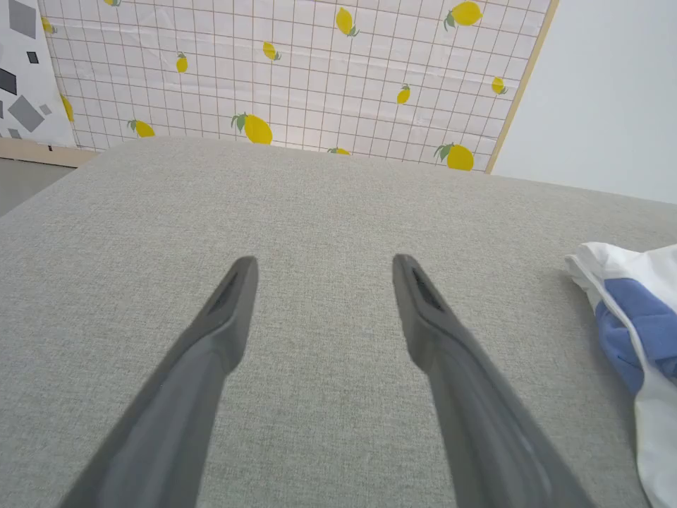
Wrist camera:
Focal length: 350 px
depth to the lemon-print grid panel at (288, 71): 86.7 centimeters.
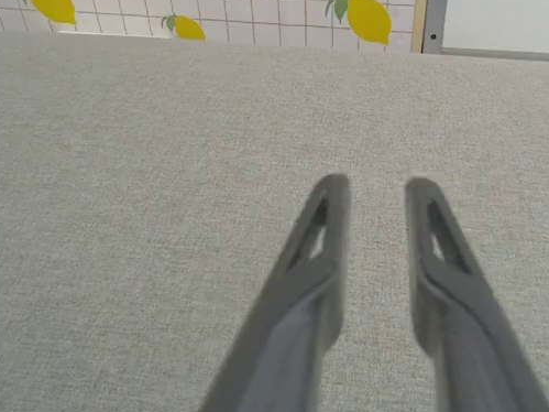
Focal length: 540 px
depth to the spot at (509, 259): 25.4 centimeters.
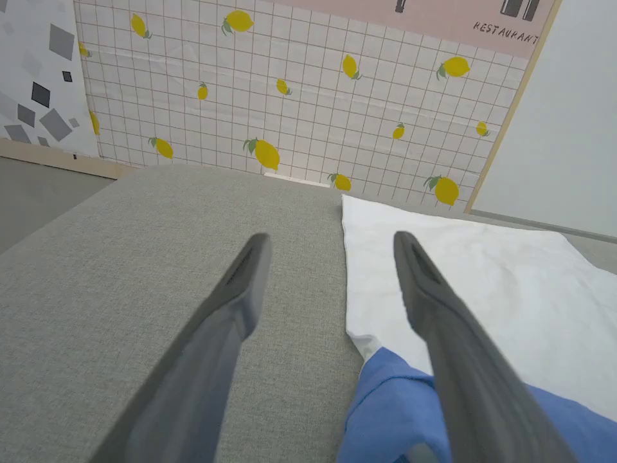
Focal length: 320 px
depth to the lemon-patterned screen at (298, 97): 89.3 centimeters.
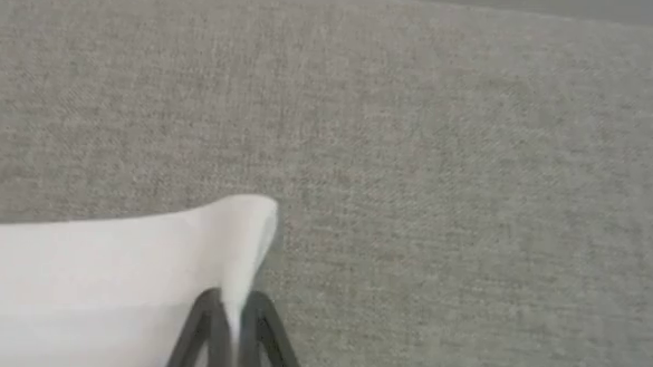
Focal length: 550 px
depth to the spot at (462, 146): 13.2 centimeters.
